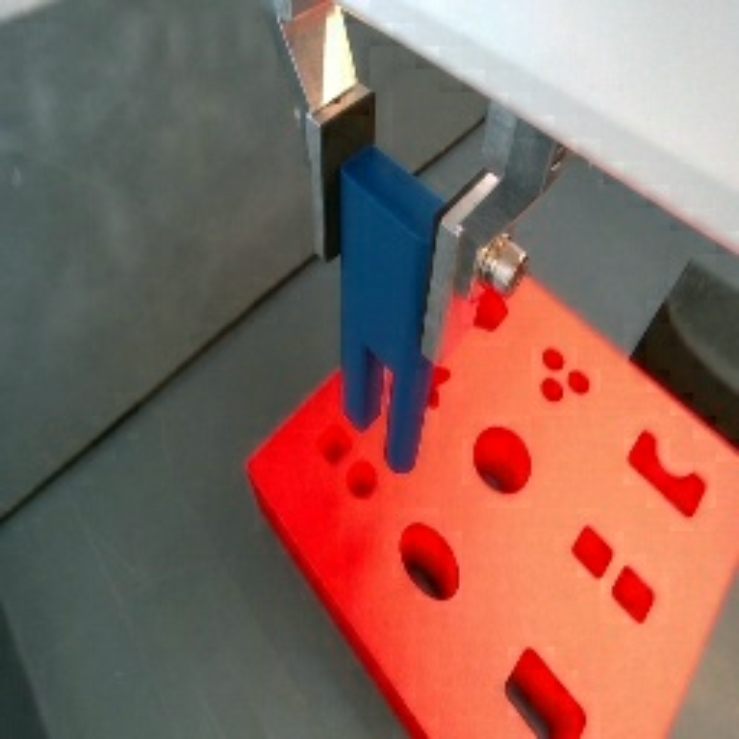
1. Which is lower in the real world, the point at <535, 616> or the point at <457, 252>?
The point at <535, 616> is lower.
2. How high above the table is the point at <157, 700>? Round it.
Its height is 0 centimetres.
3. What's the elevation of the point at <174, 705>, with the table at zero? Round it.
Its height is 0 centimetres.
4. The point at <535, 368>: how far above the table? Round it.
Its height is 5 centimetres.
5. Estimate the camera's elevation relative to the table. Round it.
It's 30 centimetres up.
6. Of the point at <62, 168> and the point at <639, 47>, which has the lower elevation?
It's the point at <62, 168>.
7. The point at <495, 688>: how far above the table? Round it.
Its height is 5 centimetres.
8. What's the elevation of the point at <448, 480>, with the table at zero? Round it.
Its height is 5 centimetres.
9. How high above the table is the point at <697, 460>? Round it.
It's 5 centimetres up.
